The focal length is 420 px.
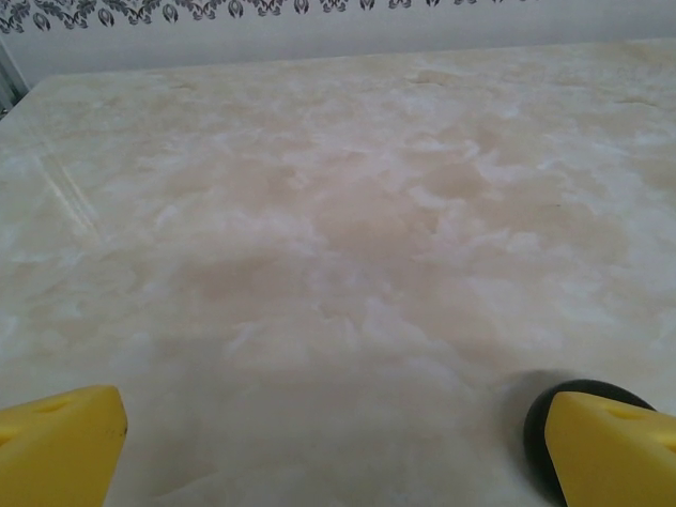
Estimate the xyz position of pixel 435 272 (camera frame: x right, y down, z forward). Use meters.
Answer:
(0.049, 0.010, 0.214)

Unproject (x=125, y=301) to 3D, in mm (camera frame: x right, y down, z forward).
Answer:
(-107, 24, 209)

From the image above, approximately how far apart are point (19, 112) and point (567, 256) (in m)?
0.432

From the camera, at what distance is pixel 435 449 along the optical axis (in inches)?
6.12

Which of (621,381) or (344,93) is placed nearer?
(621,381)

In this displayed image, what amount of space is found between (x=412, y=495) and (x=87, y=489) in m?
0.106

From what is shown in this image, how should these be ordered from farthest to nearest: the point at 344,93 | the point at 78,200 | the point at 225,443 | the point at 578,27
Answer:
the point at 578,27 > the point at 344,93 > the point at 78,200 > the point at 225,443

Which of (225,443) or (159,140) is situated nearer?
(225,443)

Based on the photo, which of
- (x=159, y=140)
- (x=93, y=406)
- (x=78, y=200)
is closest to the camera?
(x=93, y=406)

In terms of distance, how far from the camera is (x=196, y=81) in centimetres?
37.8

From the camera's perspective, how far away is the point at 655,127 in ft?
0.971

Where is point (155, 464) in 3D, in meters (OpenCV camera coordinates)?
(-0.069, 0.080, 0.155)

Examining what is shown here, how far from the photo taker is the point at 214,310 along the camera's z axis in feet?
0.667

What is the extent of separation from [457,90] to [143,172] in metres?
0.250

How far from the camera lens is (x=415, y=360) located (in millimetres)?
181

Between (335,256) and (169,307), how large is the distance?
0.287ft

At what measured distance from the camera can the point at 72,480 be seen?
0.249ft

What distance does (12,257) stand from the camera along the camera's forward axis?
0.768ft

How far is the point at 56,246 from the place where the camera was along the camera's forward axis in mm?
239

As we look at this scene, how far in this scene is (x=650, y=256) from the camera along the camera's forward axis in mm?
216

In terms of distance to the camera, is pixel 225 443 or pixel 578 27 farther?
pixel 578 27

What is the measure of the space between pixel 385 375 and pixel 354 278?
55 mm

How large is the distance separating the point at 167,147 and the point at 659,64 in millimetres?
413
